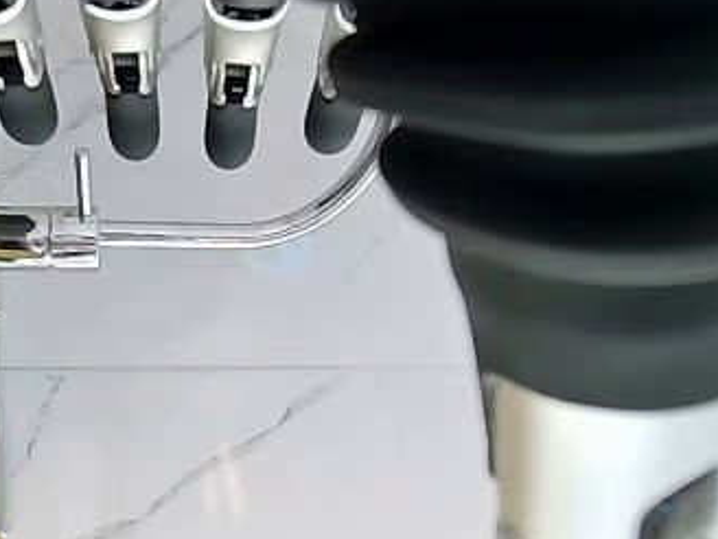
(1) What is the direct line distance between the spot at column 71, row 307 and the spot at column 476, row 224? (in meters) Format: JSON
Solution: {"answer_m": 0.531}
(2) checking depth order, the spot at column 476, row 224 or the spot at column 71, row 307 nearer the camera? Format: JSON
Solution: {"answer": "spot at column 476, row 224"}
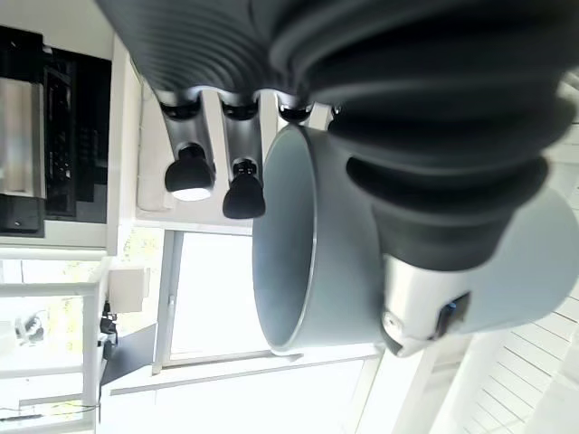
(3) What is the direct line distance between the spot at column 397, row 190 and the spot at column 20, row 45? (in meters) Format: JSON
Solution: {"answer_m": 0.985}
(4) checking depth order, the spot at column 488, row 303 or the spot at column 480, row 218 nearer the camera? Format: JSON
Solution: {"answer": "spot at column 480, row 218"}
